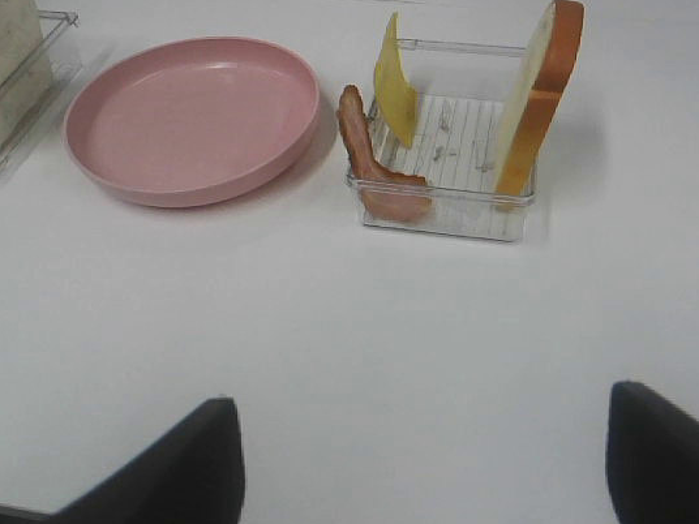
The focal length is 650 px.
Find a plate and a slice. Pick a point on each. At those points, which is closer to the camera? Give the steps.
Plate: at (189, 123), depth ≈ 56.1 cm
Slice: at (540, 84), depth ≈ 41.6 cm
Compare the depths: 41.6 < 56.1
Closer: slice
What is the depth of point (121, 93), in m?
0.58
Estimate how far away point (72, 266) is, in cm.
46.6
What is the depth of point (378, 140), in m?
0.53
